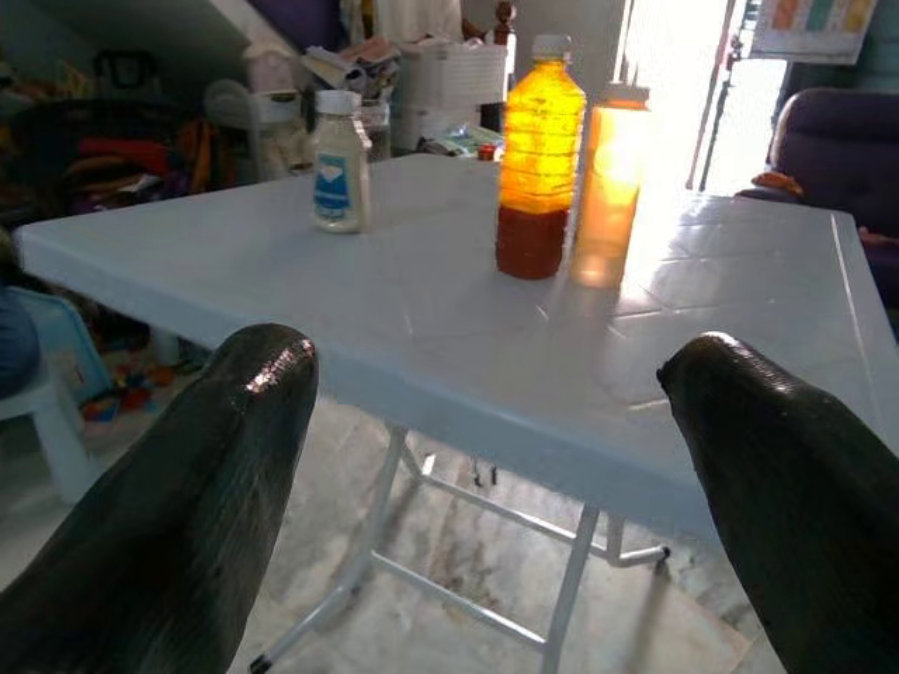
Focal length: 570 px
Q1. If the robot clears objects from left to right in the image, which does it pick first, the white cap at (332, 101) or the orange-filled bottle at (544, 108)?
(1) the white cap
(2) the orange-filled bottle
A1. 1

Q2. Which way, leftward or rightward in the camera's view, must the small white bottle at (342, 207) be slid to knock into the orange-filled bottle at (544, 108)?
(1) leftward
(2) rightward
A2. 2

